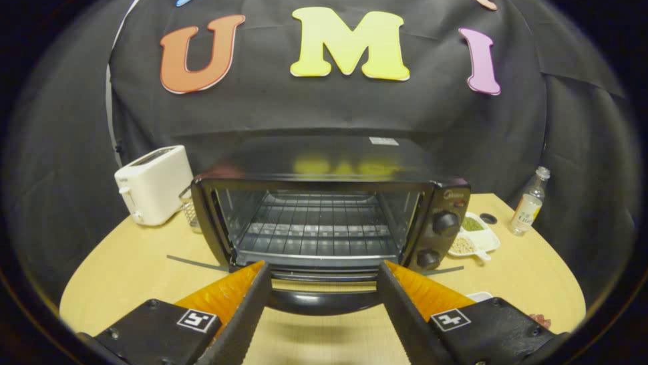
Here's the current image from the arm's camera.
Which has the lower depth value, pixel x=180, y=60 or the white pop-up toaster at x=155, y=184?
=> The white pop-up toaster at x=155, y=184
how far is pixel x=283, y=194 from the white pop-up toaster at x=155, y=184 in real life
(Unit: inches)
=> About 12.1 in
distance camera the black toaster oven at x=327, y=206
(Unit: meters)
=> About 0.429 m
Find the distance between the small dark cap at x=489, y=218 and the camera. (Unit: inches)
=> About 16.7 in
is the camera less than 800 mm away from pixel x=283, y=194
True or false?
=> True
